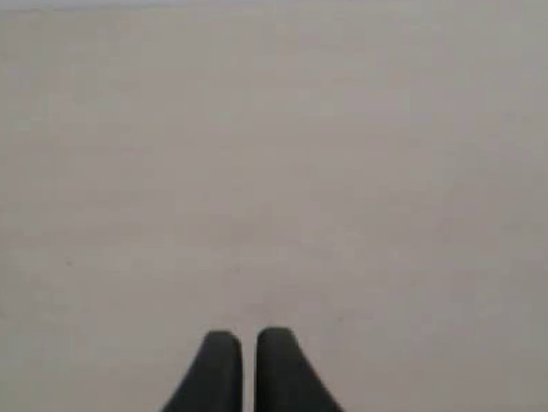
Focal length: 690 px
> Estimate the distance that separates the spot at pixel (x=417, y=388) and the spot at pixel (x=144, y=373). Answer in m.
~0.12 m.
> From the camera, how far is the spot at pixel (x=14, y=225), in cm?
~40 cm.
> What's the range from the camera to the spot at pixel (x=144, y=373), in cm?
~32 cm.
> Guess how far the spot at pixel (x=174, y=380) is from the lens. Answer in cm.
~31 cm.
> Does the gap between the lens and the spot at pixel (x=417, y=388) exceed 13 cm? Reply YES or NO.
YES.
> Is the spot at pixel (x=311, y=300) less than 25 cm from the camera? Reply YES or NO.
NO.
